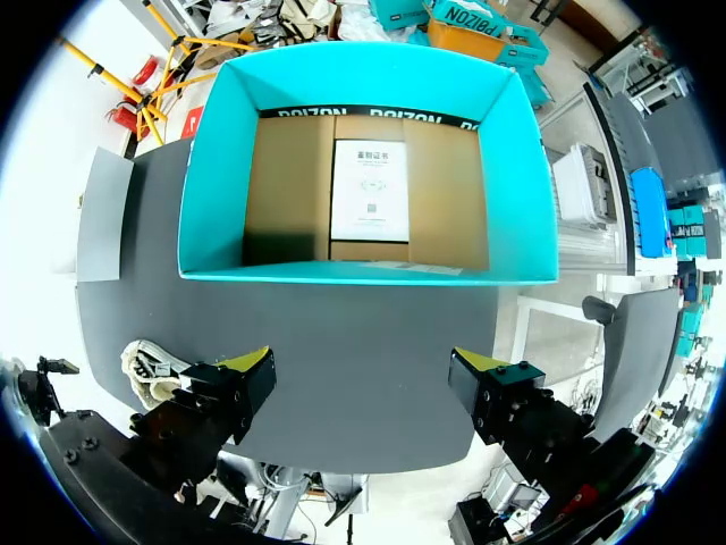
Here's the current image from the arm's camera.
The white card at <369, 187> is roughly 11.3 cm across.
